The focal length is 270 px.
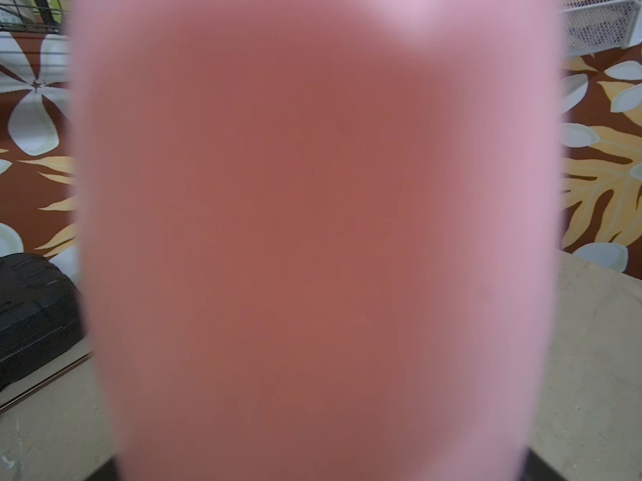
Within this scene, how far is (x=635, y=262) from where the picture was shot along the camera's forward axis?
444 millimetres

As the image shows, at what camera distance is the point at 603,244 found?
0.465 m

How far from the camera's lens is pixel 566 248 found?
1.659ft

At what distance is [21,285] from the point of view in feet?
0.920

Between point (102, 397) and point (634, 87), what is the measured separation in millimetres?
754

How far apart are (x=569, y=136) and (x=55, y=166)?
2.566 ft

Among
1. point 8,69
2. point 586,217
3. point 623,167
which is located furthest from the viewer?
point 586,217

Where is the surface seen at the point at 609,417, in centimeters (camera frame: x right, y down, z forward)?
(26.6, 15.3, 24.4)

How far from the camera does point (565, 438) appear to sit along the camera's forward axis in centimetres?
23.0

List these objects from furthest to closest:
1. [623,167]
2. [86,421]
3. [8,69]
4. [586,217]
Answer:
[586,217] → [623,167] → [8,69] → [86,421]

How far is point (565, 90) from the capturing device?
430 millimetres

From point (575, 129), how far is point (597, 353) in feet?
1.131

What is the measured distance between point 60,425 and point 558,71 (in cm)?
74.4

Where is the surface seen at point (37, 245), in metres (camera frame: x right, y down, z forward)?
(-0.391, 0.006, 0.380)

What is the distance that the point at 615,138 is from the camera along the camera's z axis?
0.408 m

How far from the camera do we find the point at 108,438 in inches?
9.11

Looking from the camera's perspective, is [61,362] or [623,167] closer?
[61,362]

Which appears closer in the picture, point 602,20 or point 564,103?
point 602,20

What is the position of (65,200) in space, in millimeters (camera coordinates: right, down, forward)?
(-356, -53, 383)

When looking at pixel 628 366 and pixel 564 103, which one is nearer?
pixel 628 366

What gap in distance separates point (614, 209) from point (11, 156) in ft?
2.870

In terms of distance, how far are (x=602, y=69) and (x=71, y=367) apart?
778 mm

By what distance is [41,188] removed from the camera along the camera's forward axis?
361 millimetres
